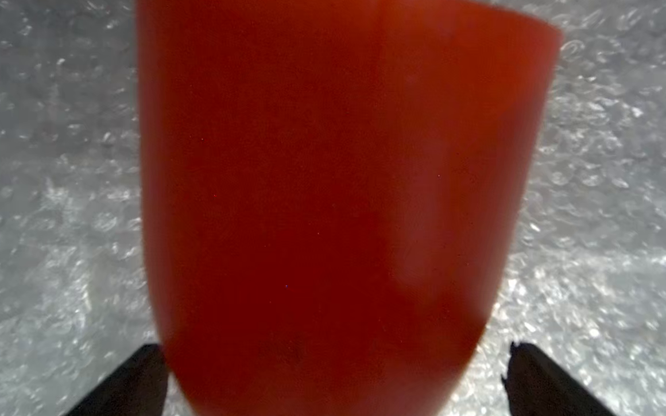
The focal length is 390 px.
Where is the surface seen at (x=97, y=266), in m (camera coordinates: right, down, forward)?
(-0.086, 0.019, 0.147)

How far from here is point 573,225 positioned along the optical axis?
0.134 meters

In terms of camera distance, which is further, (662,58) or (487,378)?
(487,378)

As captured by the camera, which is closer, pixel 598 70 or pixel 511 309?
pixel 598 70

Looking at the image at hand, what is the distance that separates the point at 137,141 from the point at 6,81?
48mm

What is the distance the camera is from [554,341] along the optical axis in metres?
0.147

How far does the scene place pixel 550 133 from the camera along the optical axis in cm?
12.6

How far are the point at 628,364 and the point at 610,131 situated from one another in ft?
0.270

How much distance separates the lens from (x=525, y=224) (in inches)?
5.31

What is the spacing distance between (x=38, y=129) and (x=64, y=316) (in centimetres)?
6.6

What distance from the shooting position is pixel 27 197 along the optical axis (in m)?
0.141

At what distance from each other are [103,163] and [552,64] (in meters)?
0.154

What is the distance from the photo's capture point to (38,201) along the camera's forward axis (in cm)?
14.1

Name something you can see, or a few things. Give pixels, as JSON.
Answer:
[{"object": "bare red wine glass", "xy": [335, 183]}]

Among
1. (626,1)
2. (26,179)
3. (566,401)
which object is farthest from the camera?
(26,179)

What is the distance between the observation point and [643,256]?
0.447ft

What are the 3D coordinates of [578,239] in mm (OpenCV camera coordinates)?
(86, 10, 136)

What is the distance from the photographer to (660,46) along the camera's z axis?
11.7 cm
